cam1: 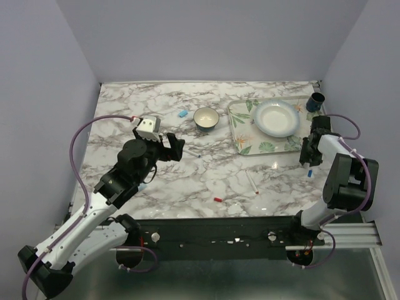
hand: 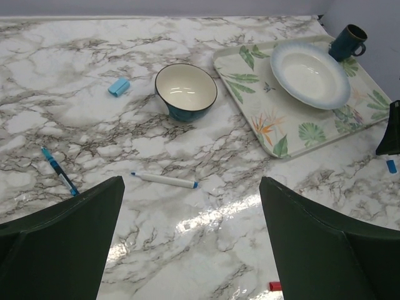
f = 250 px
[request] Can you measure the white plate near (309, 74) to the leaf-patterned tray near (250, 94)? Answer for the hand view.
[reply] approx 18.7 centimetres
